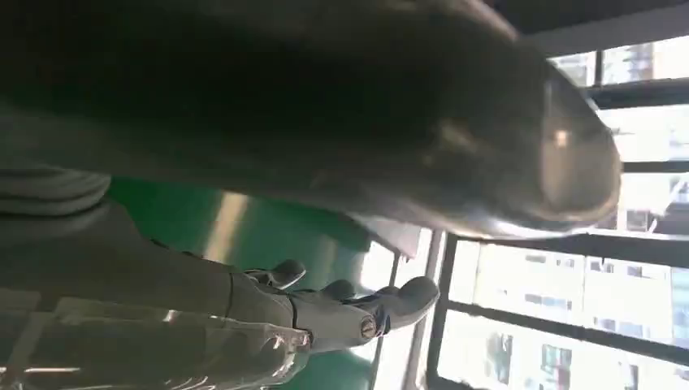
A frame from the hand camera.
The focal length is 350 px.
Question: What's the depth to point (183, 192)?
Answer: 13 inches, roughly.

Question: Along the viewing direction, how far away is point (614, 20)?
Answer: Point (614, 20) sits about 11 inches away.

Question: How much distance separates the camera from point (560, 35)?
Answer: 12 inches from the camera.

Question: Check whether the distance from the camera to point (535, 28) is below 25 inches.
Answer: yep

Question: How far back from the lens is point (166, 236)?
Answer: Its depth is about 13 inches.

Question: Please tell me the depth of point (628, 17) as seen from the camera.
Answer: Point (628, 17) sits about 11 inches away.

